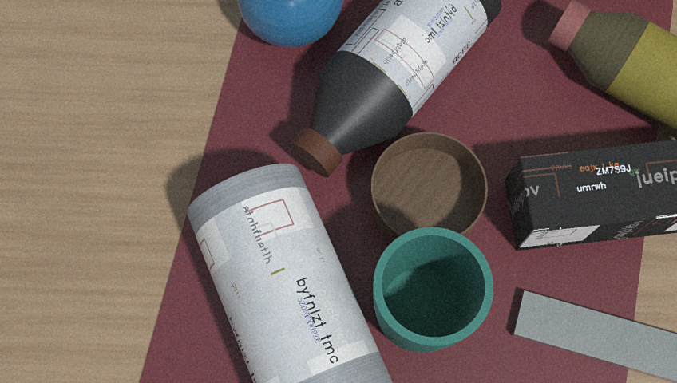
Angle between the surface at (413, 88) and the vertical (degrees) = 39
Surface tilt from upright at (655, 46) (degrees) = 89
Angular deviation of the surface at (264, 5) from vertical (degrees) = 41
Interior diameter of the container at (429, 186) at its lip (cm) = 7
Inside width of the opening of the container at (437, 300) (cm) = 5
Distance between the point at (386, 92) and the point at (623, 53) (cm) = 14
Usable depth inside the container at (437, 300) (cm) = 7
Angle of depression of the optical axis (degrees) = 74
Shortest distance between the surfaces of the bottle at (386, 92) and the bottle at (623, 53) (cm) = 3
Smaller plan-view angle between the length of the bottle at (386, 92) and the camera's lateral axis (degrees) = 51
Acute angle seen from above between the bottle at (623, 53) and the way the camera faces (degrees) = 57
